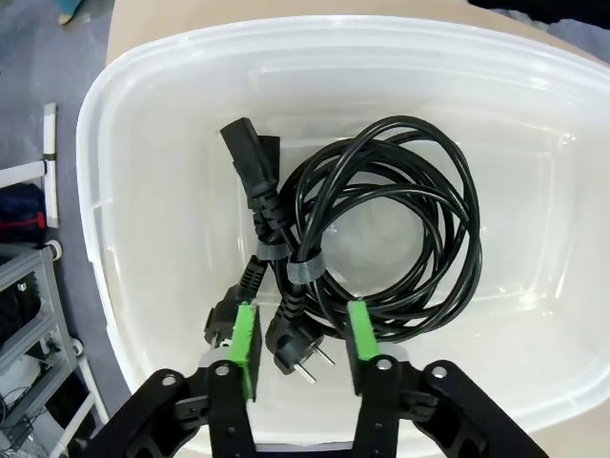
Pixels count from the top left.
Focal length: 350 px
Q1. Determine whether the point at (541, 241) is positioned farther from the camera than the point at (589, 247). Format: JSON
A1. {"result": true}

Q2. Say the depth of the point at (55, 326). Use centimeters. Round it. Format: JSON
A2. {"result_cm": 118}

Q3. Which object lies further away from the lens, the point at (383, 148) or the point at (499, 298)? Format: JSON
A3. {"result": "point at (499, 298)"}

Q4. How far into the scene is the point at (105, 135), counting from the camera in centimeters? Round it. Format: JSON
A4. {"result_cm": 13}

Q5. I want to know how far the point at (383, 148) is from the point at (105, 135). Use centimeters. Round it. Format: JSON
A5. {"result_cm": 14}

Q6. What's the depth to the point at (124, 283) in centimeters? Round it. Format: JSON
A6. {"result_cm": 15}

Q7. Please determine how far apart the point at (541, 241) and the point at (589, 247) are. Use centimeters. Round it. Format: JSON
A7. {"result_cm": 4}

